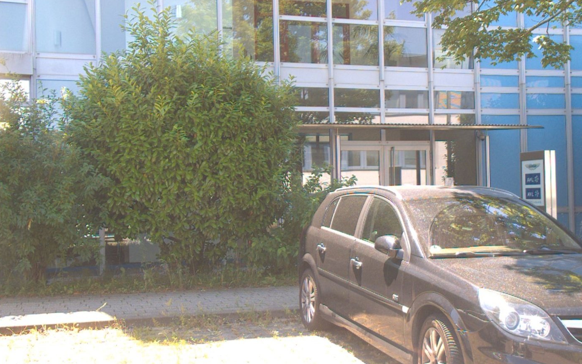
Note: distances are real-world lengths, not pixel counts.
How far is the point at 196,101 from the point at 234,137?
2.44 ft

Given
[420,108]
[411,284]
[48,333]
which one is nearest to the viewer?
[411,284]

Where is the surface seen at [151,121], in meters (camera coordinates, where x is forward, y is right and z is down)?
(9.34, -1.91, -0.78)

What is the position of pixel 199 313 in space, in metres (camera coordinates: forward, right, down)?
(7.58, -1.02, 1.40)

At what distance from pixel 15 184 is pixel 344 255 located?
4.76 m

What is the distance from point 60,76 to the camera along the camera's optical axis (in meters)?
13.1

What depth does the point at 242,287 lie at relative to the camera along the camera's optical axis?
31.7 feet

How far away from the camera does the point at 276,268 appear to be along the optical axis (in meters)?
10.9

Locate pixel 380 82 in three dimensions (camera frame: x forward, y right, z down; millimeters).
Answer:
(14966, 1983, -2090)

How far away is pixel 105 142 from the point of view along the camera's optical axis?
964cm

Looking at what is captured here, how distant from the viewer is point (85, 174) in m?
9.02

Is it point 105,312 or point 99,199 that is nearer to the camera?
point 105,312

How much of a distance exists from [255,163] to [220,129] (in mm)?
736

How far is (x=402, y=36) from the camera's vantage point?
64.9 feet

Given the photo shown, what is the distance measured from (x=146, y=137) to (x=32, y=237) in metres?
1.92

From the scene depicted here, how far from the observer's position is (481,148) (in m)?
15.6

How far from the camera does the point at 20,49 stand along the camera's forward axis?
12.9 metres

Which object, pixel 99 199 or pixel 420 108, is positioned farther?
pixel 420 108

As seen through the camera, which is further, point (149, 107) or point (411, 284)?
point (149, 107)

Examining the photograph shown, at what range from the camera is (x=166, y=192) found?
9.36 m

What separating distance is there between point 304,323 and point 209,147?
10.0 ft

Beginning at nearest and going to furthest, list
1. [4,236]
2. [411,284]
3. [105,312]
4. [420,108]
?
[411,284] < [105,312] < [4,236] < [420,108]

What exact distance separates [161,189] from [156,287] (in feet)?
4.21
